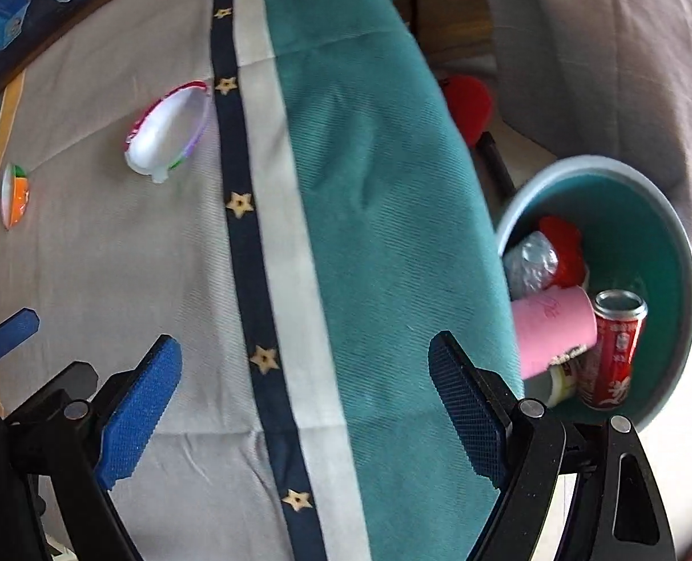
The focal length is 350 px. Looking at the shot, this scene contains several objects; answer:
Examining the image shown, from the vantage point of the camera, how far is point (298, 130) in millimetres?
196

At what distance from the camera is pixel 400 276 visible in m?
0.182

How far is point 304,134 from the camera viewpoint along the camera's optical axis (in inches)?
7.70

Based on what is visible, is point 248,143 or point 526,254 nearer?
point 248,143

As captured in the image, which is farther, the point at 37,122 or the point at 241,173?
the point at 37,122

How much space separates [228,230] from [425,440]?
164mm

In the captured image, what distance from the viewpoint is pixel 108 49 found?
0.770 feet

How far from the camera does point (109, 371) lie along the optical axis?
0.200m

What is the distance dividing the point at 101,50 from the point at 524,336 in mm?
472

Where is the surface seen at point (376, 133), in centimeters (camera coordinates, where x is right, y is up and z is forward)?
(1.9, 8.4, 19.1)

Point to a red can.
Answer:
[612,351]

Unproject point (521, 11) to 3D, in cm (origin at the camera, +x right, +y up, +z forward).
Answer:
(21.5, 29.6, 27.6)

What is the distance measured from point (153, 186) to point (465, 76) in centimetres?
57.5

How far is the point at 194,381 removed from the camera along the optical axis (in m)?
0.191

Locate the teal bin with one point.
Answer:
(665, 243)

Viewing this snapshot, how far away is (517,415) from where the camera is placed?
7.5cm

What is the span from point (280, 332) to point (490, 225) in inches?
5.12

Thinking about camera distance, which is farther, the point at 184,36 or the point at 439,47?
the point at 439,47

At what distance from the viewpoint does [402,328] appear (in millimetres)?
179
